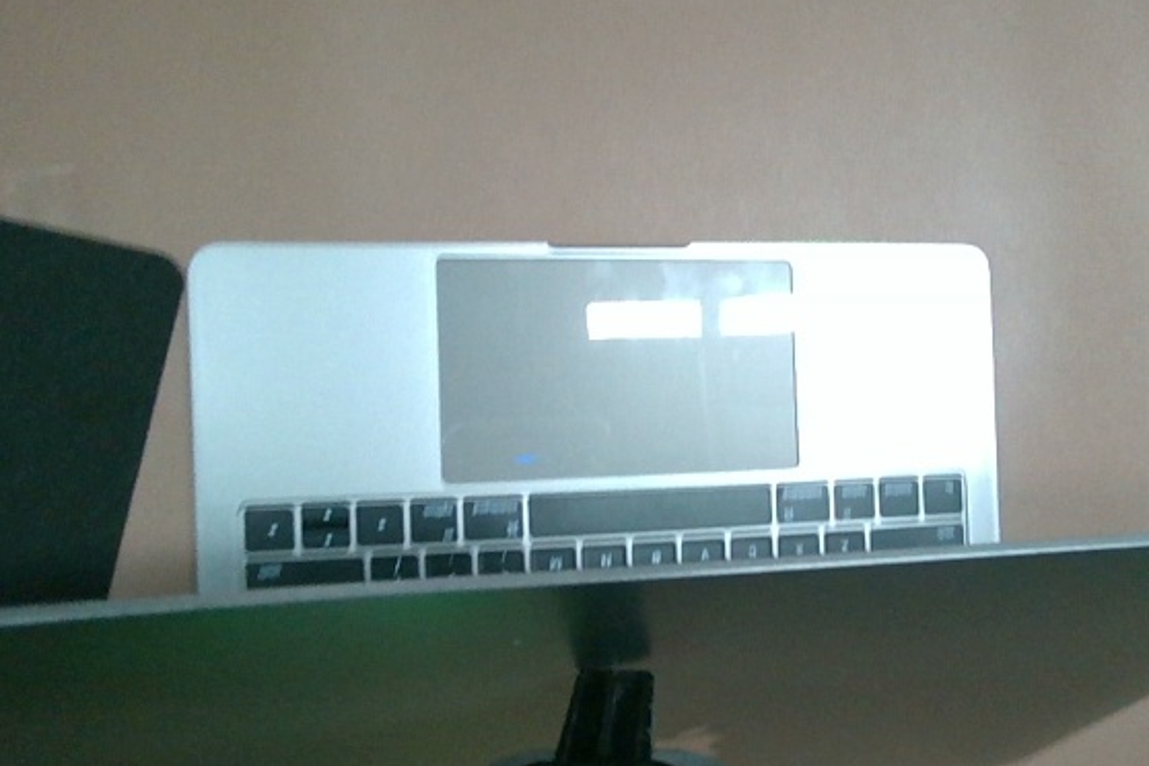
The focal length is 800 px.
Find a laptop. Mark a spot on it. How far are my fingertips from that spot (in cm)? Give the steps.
Where the fingertips would meet: at (615, 720), depth ≈ 16.4 cm
Laptop: at (445, 410), depth ≈ 29.3 cm
Forward = object depth - fingertip depth = 29.3 - 16.4 = 12.9 cm
Right of the fingertips ≈ -7.0 cm
Down from the fingertips ≈ -6.5 cm
Distance = sqrt(forward^2 + right^2 + down^2) = sqrt(12.9^2 + (-7.0)^2 + (-6.5)^2) = 16.1 cm
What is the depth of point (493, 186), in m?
0.304
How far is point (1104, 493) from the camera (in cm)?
33.9
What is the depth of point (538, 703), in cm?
18.7
